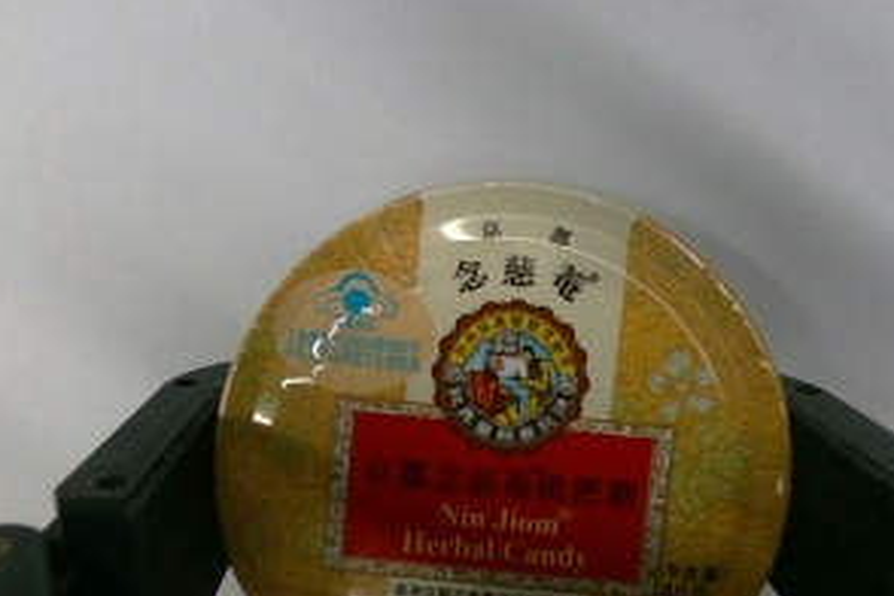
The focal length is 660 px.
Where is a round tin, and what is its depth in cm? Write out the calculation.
Position in the image: (506, 457)
Edges: (217, 448), (786, 448)
Size in the image = 786 - 217 = 569 px
Real size ≈ 6.5 cm
Distance = focal length * real size / size in the image = 660 * 6.5 / 569 = 7.5 cm
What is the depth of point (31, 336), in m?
0.112
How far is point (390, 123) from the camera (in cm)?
10.6
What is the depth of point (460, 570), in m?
0.076
